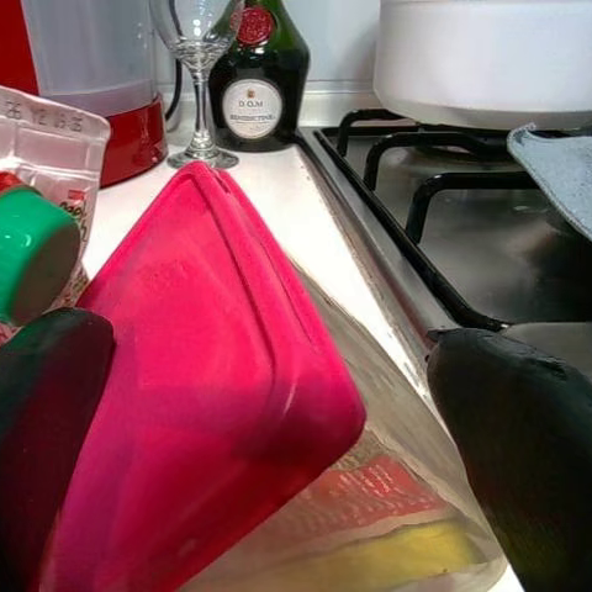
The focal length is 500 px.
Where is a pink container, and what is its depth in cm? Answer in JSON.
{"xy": [228, 406], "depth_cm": 7.8}
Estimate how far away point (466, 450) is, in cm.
8.7
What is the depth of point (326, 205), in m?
0.359
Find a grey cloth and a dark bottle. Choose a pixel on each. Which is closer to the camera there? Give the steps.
Grey cloth: at (580, 172), depth ≈ 24.7 cm
Dark bottle: at (257, 80), depth ≈ 44.9 cm
Comparison: 24.7 < 44.9
Closer: grey cloth
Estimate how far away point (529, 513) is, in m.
0.071
